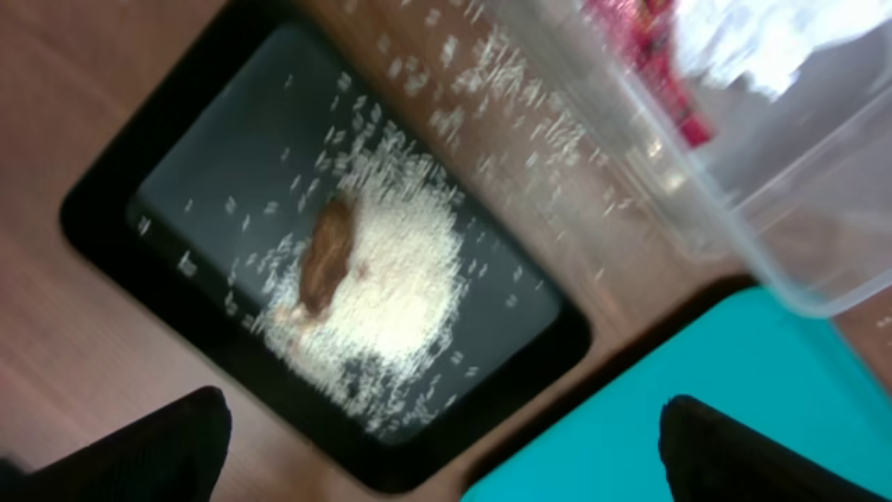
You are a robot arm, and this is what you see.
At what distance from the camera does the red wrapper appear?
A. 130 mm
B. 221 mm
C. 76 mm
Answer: B. 221 mm
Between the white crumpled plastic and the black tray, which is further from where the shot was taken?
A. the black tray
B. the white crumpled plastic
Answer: A. the black tray
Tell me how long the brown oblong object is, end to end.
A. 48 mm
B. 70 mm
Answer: B. 70 mm
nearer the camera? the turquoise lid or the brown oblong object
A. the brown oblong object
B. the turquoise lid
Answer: A. the brown oblong object
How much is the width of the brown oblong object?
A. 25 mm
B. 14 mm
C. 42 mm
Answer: A. 25 mm
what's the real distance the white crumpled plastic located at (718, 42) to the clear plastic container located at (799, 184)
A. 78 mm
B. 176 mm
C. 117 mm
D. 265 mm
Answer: C. 117 mm
